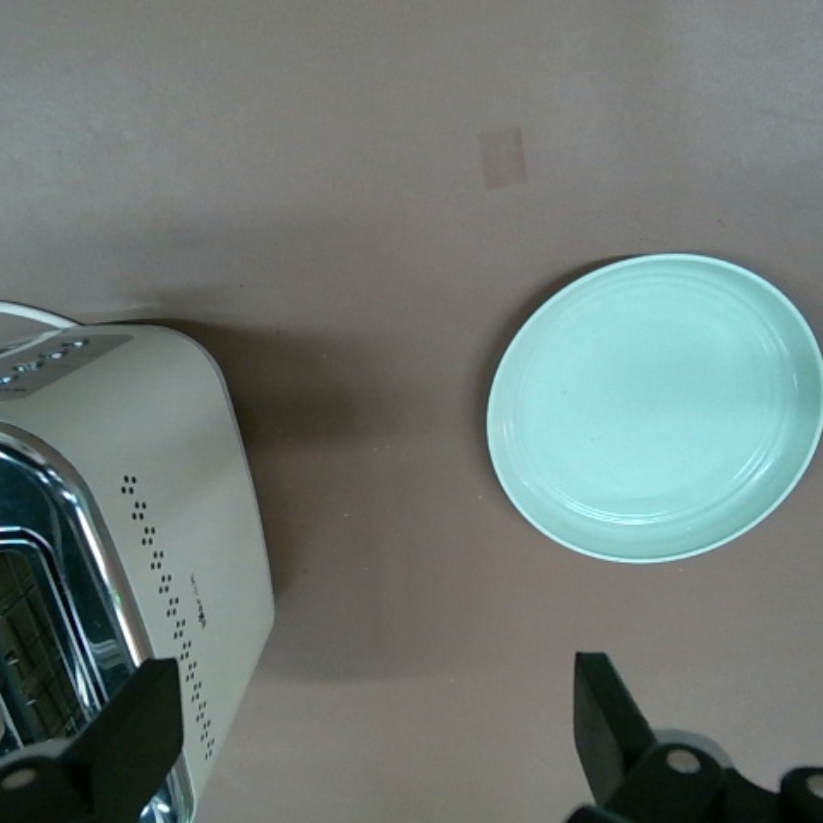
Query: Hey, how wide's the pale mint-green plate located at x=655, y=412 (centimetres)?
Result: I'd put it at 19.8 centimeters.
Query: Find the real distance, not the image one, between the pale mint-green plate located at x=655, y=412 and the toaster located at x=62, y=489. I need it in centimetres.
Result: Estimated: 32.6 centimeters.
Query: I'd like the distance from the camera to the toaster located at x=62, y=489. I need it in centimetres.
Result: Estimated at 25.8 centimeters.
